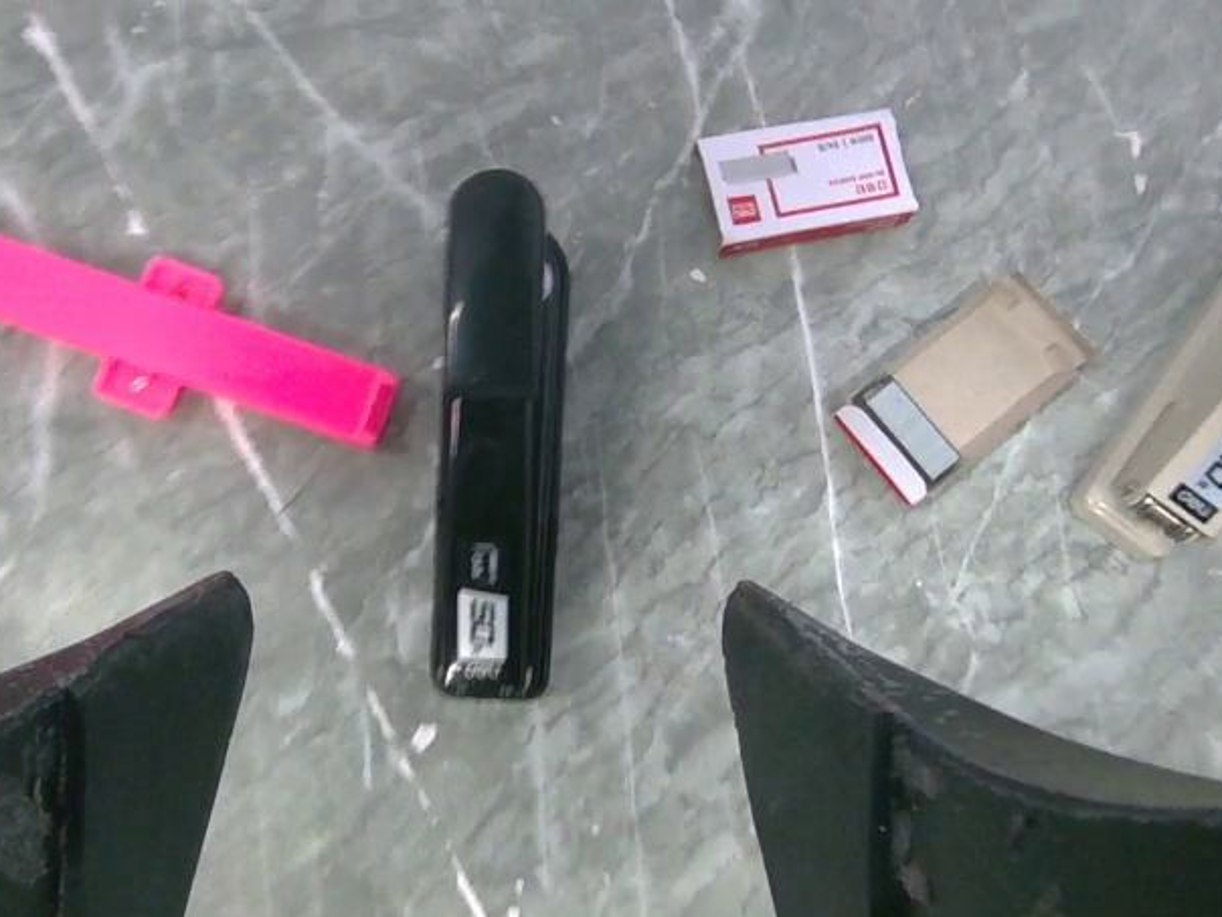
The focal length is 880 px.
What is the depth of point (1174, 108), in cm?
30.8
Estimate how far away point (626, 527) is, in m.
0.285
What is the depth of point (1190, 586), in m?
0.281
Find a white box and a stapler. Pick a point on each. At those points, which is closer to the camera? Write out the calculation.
White box: pixel (810, 177), depth ≈ 29.2 cm
Stapler: pixel (506, 268), depth ≈ 23.6 cm
Compare the depths: 23.6 < 29.2
Closer to the camera: stapler
